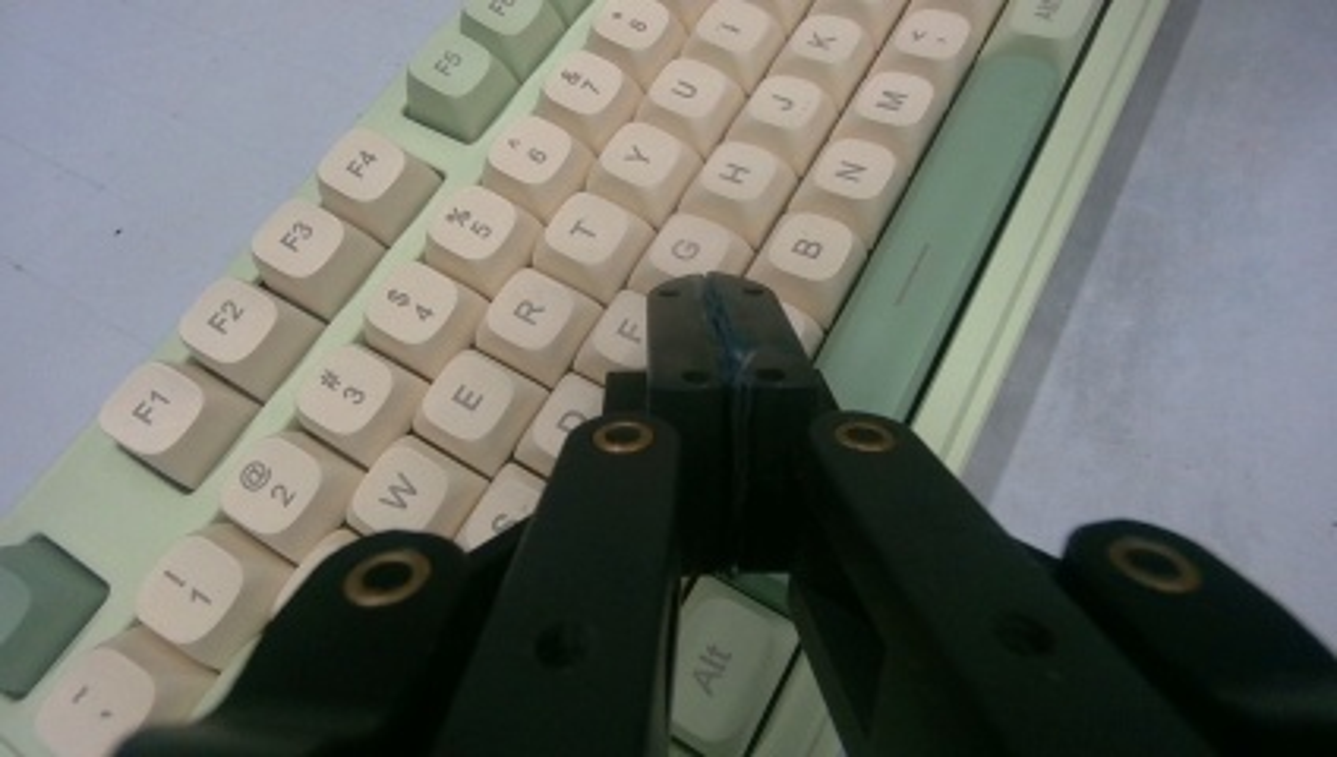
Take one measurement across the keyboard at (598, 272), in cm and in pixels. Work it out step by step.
True size ≈ 21.4 cm
Endpoints: (70, 450), (1125, 96)
Size in pixels = √((1125 - 70)² + (450 - 96)²) = 1113 px
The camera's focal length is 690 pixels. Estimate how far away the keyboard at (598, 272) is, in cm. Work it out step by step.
Depth = focal length · true size / size in pixels = 690 · 21.4 / 1113 = 13.3 cm
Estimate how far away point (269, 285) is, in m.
0.13
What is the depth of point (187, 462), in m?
0.12
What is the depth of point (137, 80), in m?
0.21
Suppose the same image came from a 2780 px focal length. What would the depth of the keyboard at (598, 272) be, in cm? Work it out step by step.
Depth = focal length · true size / size in pixels = 2780 · 21.4 / 1113 = 53.5 cm
